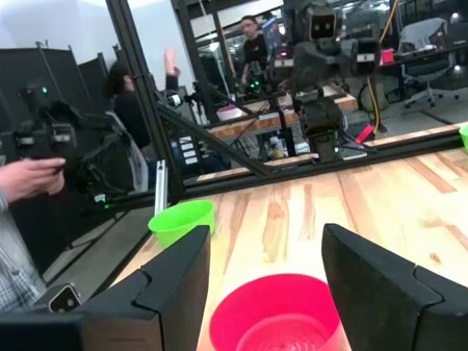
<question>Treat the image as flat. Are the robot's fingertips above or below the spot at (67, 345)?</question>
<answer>Above</answer>
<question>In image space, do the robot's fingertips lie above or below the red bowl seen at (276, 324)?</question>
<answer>Above</answer>
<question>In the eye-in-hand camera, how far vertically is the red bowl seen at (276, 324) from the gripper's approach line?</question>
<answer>20.1cm down</answer>
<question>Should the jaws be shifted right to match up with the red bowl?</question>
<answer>Yes</answer>
